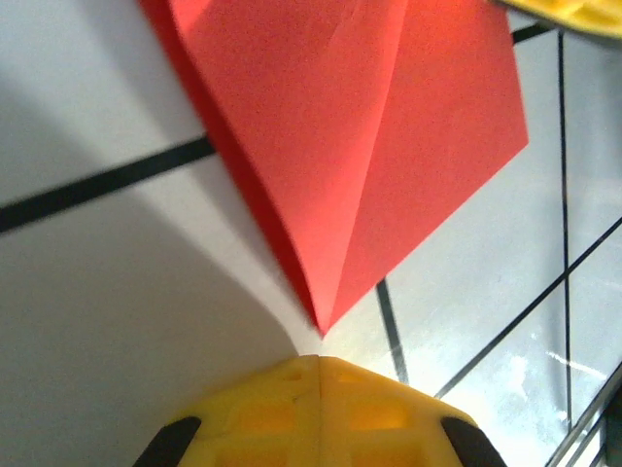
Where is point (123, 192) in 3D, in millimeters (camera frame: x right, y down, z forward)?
(-31, -7, 64)

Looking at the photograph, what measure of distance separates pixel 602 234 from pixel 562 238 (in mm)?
41

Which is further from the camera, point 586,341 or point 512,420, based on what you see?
point 586,341

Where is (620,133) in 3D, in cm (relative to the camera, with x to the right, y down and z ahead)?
(14.0, -4.6, 17.1)

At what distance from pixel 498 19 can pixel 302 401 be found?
11.5 centimetres

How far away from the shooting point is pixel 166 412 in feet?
0.248

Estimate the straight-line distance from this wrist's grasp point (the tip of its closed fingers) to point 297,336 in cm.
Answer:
1.2

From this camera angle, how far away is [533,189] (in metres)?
0.138

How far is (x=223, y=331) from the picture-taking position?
0.079 m

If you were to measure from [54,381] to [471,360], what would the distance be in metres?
0.125

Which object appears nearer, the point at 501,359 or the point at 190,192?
the point at 190,192

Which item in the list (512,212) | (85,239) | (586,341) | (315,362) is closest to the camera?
(85,239)

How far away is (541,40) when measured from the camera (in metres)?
0.124

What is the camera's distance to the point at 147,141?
0.065m

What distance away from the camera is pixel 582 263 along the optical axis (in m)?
0.174

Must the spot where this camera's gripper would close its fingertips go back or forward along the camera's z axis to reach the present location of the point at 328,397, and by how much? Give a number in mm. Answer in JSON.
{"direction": "back", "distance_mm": 23}

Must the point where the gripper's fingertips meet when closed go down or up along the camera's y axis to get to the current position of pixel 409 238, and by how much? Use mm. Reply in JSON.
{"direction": "up", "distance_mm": 33}

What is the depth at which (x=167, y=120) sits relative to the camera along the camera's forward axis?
66mm

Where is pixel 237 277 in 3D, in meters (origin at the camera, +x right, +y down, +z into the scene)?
(-0.015, 0.009, 0.079)

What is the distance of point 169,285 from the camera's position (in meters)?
0.071

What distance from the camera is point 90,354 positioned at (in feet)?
0.216

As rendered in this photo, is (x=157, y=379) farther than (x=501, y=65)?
No

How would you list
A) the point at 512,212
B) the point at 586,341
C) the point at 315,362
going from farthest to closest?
the point at 586,341 → the point at 512,212 → the point at 315,362

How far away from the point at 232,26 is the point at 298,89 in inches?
0.67

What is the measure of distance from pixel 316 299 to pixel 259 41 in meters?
0.055

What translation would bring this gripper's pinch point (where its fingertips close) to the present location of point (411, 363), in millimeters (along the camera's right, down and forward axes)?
(30, 5, 23)

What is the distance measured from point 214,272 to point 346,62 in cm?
5.3
